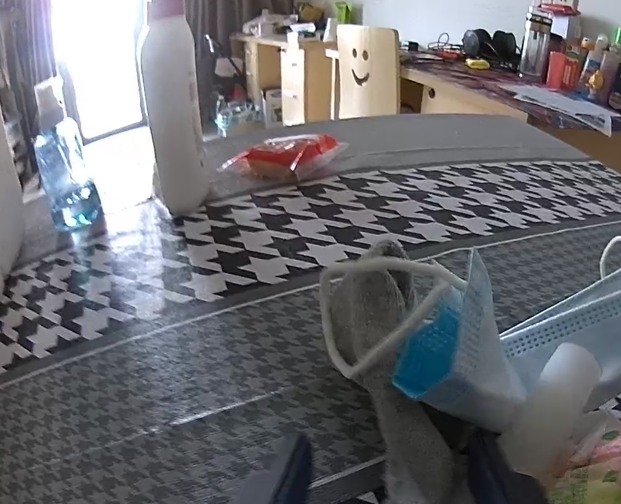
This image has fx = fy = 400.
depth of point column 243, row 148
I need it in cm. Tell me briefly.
It's about 39.7 centimetres away.
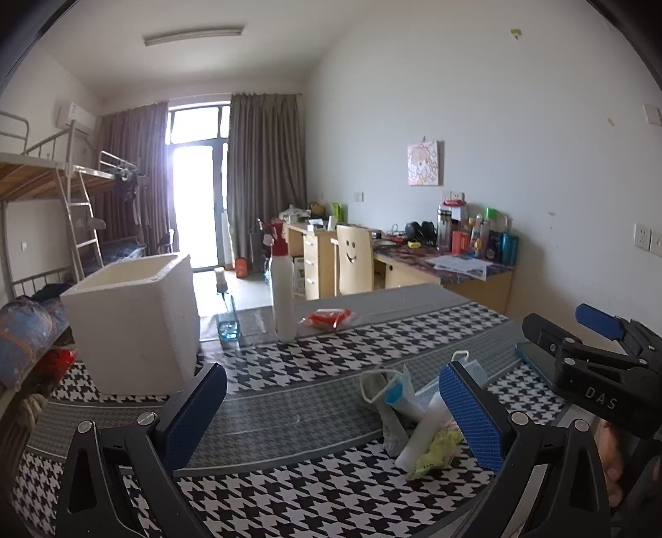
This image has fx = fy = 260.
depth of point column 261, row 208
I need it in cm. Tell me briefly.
It's about 359.5 centimetres away.
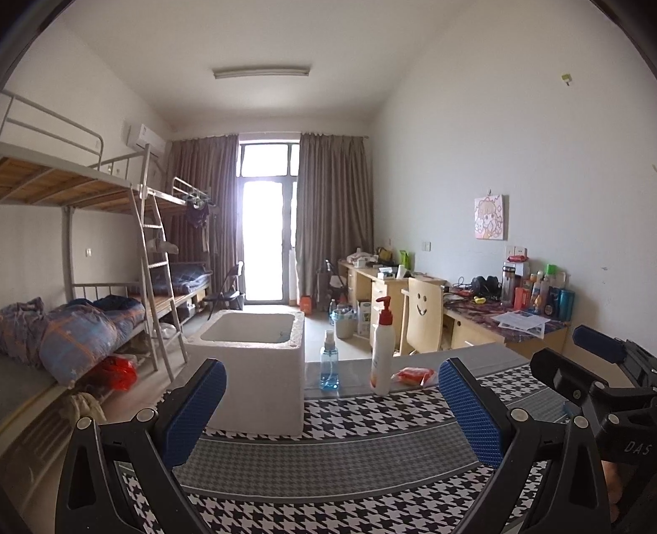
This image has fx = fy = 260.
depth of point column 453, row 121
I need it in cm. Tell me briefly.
It's about 173.1 centimetres away.
